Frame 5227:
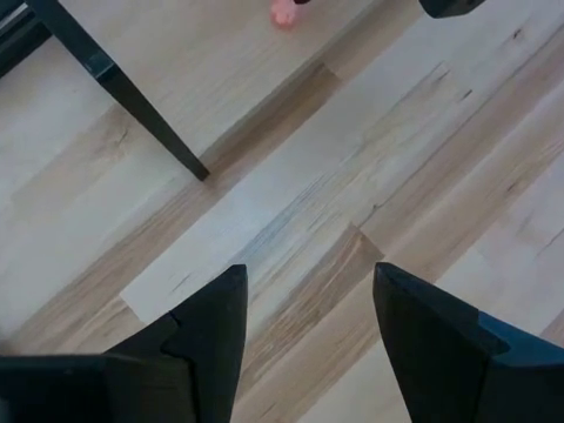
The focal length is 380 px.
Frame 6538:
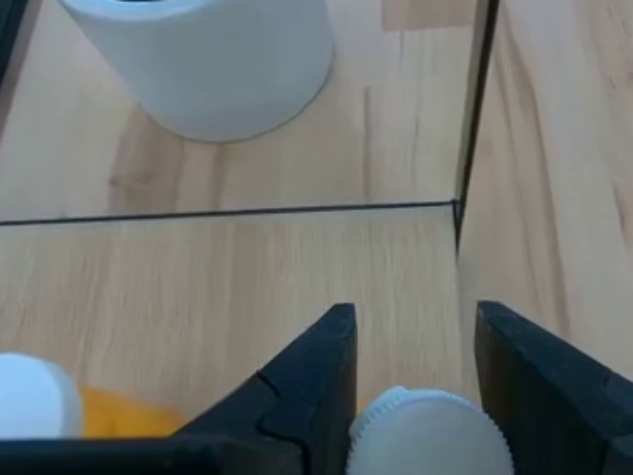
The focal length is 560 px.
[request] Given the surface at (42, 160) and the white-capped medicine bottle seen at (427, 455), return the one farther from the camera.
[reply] surface at (42, 160)
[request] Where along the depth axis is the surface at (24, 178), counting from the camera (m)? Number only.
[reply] 0.25
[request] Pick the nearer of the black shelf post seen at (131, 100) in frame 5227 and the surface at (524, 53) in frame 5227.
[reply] black shelf post seen at (131, 100) in frame 5227
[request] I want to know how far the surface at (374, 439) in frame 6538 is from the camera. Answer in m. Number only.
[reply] 0.08
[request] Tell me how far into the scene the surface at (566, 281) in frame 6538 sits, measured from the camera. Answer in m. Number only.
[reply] 0.19
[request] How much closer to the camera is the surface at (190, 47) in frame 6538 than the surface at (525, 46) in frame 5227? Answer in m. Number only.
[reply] 0.16
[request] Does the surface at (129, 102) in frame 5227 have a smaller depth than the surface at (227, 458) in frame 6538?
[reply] no
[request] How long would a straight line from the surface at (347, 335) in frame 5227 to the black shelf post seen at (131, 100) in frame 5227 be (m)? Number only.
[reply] 0.24
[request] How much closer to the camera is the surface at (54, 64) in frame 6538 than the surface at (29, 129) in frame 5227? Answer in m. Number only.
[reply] 0.06
